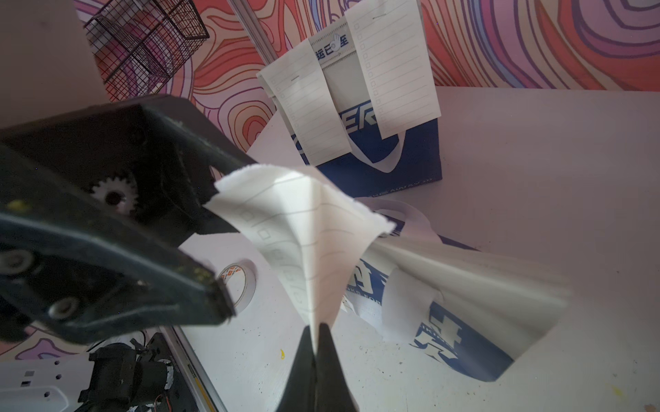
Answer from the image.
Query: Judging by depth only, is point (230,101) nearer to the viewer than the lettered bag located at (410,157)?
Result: No.
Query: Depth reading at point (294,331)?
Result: About 39.6cm.
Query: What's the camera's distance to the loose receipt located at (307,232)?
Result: About 8.5cm.
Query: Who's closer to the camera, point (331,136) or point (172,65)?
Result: Point (331,136).
